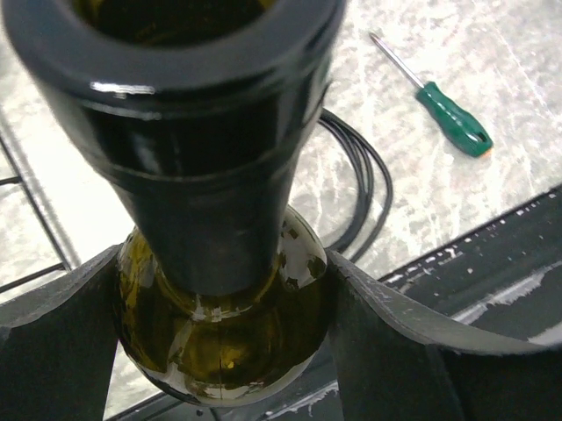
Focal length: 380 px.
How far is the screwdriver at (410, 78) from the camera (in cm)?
36.6
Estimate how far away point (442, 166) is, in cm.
37.3
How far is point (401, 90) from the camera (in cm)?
37.5
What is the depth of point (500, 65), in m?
0.382
